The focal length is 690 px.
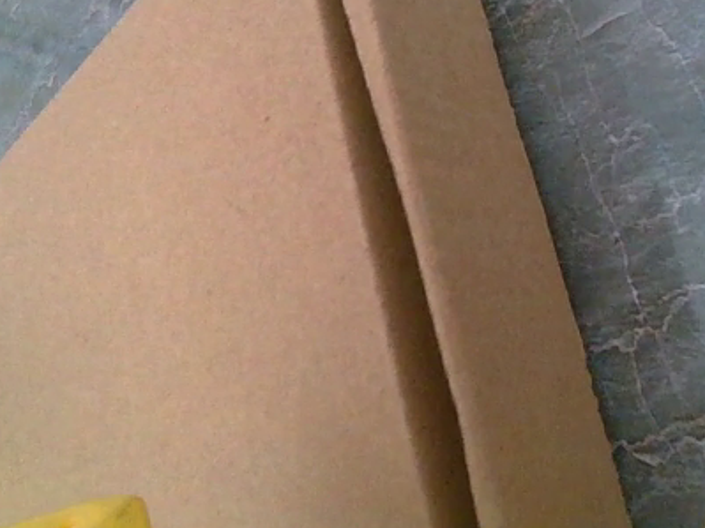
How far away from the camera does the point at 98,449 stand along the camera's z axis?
0.17m

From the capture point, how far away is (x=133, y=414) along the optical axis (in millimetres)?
152

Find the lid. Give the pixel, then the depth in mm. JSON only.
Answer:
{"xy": [188, 357], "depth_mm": 135}

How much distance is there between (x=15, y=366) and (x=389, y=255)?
14.5 centimetres

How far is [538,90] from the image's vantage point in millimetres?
130

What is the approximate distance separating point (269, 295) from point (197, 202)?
28 mm

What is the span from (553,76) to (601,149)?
1.8cm

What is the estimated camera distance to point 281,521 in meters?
0.12

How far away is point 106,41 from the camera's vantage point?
0.16 metres

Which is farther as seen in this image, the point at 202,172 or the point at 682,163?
the point at 202,172

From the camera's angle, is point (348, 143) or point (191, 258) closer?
point (348, 143)

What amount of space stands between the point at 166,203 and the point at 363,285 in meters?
0.06

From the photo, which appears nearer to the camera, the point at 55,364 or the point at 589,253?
the point at 589,253

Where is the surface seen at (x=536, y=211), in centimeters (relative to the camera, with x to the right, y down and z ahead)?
(3.3, -0.9, 12.0)

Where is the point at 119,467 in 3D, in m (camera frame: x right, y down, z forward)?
(-0.051, 0.045, 0.157)

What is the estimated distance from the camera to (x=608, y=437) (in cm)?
11.9

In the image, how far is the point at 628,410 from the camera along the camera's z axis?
0.12 metres

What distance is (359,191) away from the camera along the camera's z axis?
0.330ft
